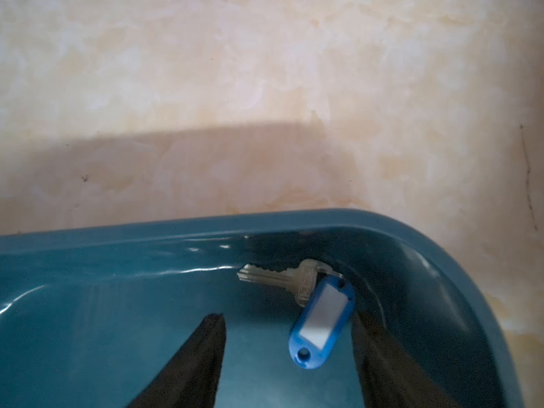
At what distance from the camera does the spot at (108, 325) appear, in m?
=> 0.133 metres.
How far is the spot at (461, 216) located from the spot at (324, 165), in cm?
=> 8.9 centimetres.
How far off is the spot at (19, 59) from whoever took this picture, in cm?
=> 17.1 centimetres.
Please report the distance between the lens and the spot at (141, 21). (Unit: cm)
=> 17.1 centimetres.
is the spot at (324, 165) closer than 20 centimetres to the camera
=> Yes.
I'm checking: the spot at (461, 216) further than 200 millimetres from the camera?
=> No.
